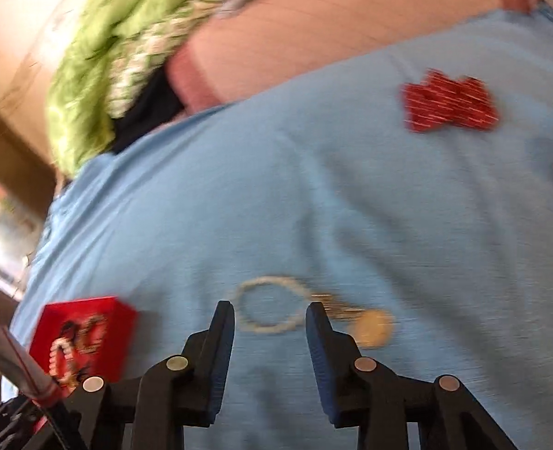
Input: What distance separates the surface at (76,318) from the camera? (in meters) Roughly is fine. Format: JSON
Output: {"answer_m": 0.31}
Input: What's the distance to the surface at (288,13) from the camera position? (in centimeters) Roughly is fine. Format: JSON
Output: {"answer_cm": 41}
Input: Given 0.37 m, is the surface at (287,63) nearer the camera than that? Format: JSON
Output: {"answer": false}
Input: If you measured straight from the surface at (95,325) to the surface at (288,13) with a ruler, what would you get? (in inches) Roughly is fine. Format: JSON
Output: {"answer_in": 23}
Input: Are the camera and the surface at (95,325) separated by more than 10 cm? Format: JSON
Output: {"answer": true}
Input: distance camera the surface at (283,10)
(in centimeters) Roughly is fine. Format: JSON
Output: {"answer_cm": 41}
